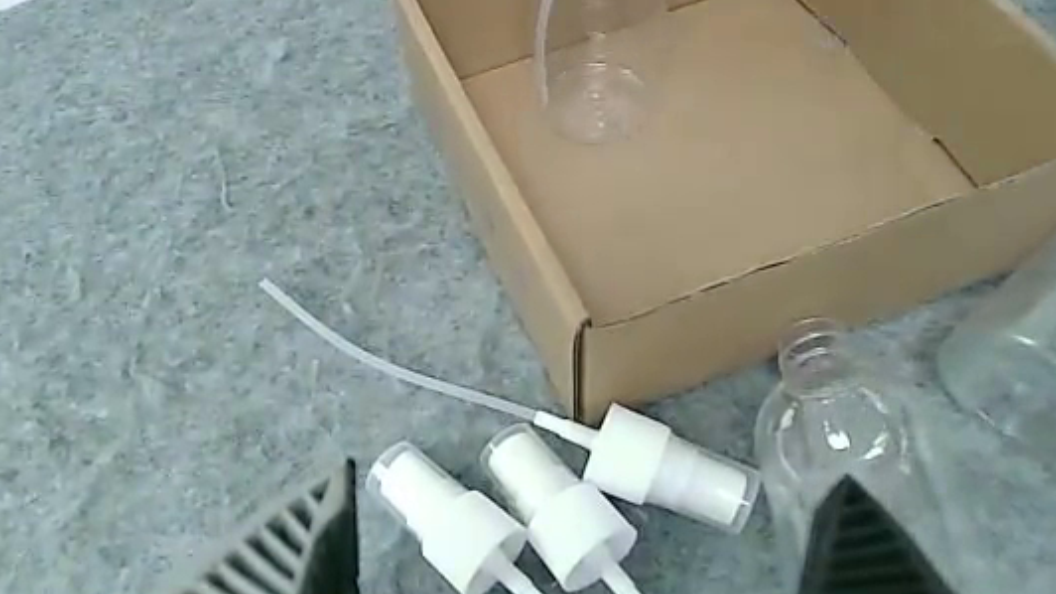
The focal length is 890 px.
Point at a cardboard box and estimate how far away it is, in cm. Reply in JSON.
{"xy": [812, 283], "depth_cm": 24.6}
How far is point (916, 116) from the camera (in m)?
0.33
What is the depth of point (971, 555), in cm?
23.1
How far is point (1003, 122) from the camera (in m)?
0.29
